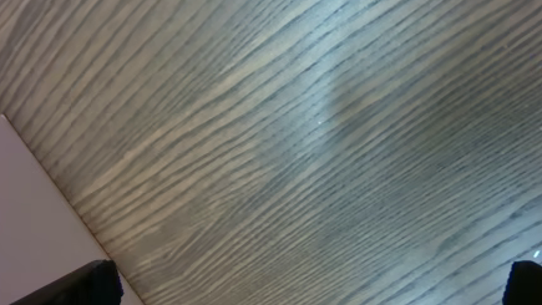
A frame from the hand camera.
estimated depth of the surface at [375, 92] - 231 millimetres
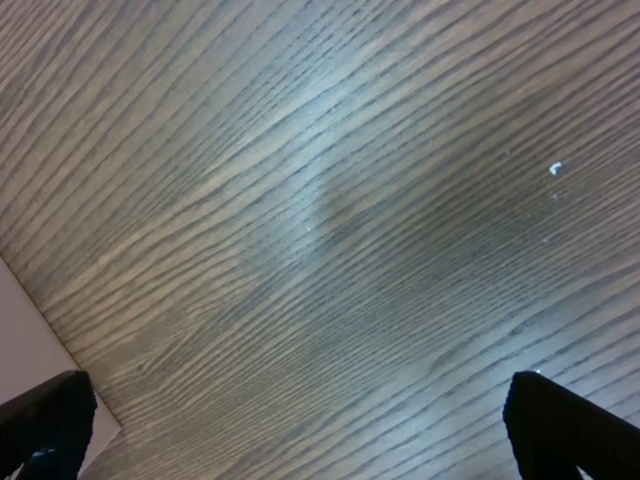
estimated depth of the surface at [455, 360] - 254 millimetres
